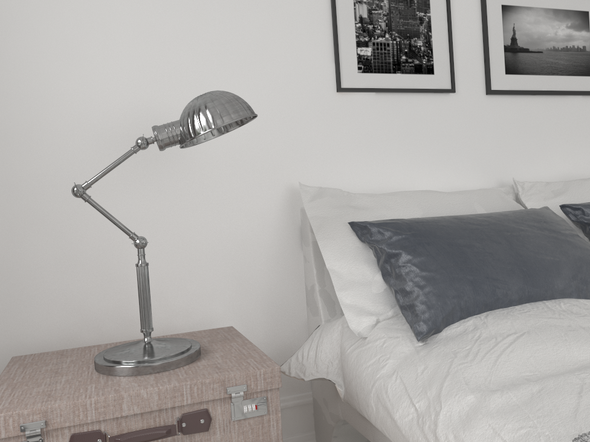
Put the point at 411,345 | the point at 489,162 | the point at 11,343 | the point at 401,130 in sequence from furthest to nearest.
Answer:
the point at 489,162
the point at 401,130
the point at 11,343
the point at 411,345

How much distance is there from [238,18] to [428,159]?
0.95 m

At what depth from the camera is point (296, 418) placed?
80.3 inches

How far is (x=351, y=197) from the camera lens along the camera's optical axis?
1913 millimetres

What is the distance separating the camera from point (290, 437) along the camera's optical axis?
202cm

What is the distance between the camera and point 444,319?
1449 mm

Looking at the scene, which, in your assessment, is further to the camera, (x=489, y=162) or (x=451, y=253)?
(x=489, y=162)

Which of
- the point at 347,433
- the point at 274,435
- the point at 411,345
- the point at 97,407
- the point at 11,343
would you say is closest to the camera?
the point at 97,407

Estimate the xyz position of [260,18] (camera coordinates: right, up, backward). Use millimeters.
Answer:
(-129, 755, -1995)

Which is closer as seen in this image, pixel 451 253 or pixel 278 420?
pixel 278 420

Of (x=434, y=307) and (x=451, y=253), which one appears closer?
(x=434, y=307)

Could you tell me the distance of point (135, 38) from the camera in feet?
6.06

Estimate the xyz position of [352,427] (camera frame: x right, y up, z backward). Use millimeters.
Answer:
(203, -736, -1908)

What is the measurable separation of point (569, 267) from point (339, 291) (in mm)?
701

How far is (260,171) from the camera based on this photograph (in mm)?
1998

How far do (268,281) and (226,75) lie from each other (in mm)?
774

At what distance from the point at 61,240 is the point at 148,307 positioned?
569 millimetres

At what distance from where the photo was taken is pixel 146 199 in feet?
6.10

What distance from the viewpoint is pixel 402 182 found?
220 cm

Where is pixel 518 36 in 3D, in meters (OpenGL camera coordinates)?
(0.99, 0.82, -2.39)

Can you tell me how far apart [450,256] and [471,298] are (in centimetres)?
14

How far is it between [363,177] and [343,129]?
207 millimetres

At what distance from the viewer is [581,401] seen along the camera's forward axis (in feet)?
3.31
